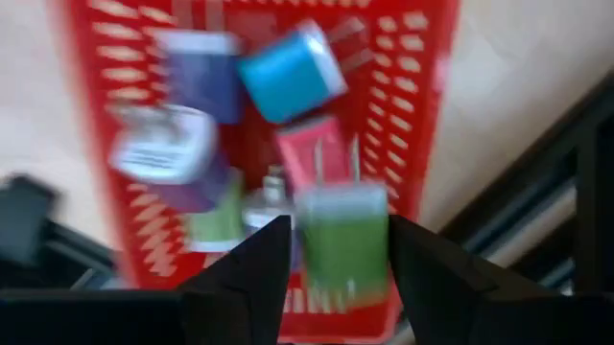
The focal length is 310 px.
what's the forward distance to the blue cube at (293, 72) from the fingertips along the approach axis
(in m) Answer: around 0.029 metres
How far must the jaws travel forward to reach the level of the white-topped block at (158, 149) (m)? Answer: around 0.010 metres
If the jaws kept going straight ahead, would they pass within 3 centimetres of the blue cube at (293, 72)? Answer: no
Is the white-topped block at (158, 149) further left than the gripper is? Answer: yes
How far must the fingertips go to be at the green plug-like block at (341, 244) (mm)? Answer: around 16 millimetres
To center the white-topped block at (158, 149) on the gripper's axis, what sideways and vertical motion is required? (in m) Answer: 0.063 metres left, 0.025 metres up
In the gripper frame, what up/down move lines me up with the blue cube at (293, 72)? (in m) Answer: 0.050 metres up
